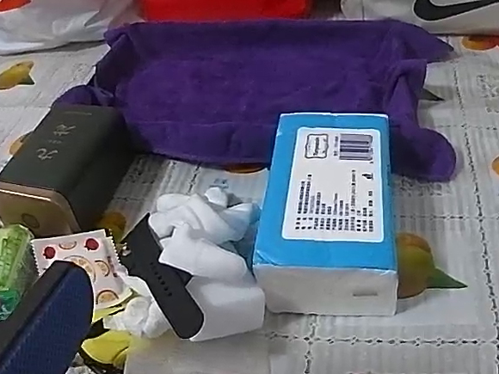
From the camera's view, to reach the tissue pack, which way must the tin box at <57, 167> travel horizontally?
A. right
B. left
A
Direction in the image for moving the tin box at <57, 167> to the white socks? Pick up or down.
A. down
B. up
A
In the picture, is the white socks further left or further right than the tissue pack?
A. right
B. left
B
